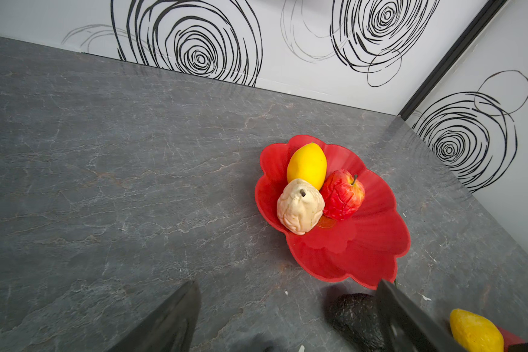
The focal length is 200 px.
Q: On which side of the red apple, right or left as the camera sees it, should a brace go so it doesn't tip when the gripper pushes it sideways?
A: Right.
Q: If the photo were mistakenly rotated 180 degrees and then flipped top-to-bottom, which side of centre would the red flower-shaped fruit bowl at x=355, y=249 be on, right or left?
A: Left.
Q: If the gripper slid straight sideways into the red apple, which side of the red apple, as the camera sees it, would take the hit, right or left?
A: Left.
